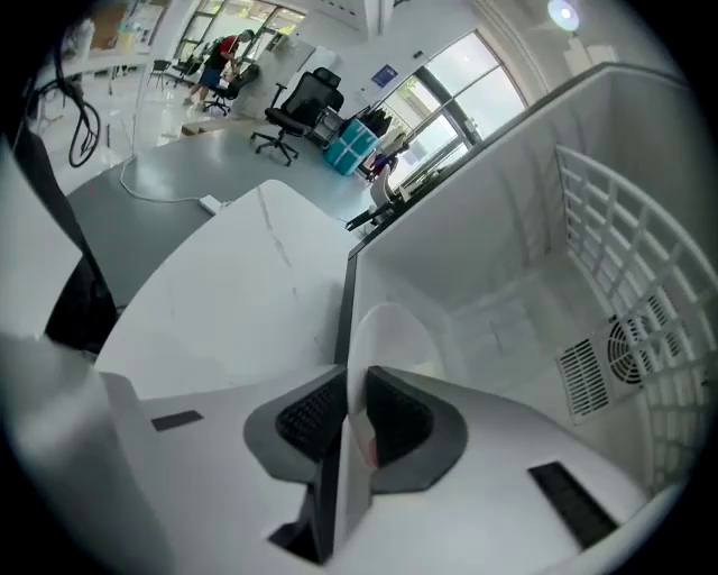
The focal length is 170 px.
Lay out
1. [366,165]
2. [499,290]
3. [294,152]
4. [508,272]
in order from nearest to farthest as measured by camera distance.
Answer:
[508,272]
[499,290]
[294,152]
[366,165]

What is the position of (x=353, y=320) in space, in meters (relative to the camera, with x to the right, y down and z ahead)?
(-0.005, 0.035, 0.155)

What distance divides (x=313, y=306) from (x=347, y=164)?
331.2 cm

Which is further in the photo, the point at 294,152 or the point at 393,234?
the point at 294,152

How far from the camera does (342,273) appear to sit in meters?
0.258

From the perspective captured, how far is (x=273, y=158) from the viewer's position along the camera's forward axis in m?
1.578

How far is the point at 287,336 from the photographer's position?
0.526ft

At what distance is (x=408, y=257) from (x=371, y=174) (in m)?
3.797

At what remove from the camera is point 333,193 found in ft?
7.079

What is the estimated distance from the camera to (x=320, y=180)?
210.6 cm

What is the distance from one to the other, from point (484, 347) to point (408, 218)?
0.224 metres

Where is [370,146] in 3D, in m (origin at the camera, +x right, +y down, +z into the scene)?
(0.199, -2.341, 2.421)

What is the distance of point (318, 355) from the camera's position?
6.77 inches

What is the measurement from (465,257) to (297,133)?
7.451ft

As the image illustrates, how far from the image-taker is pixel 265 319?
0.499ft

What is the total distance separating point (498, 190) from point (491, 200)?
0.012 metres

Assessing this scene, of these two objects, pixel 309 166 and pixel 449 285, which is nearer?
pixel 449 285

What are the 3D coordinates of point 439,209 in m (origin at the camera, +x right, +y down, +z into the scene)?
(0.080, -0.074, 0.151)

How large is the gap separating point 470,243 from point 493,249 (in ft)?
0.120

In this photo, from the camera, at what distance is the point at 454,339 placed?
0.822 feet

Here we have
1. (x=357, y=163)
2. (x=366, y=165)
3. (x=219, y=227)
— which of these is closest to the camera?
(x=219, y=227)

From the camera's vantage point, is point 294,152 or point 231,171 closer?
point 231,171

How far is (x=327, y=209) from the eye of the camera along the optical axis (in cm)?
186.6
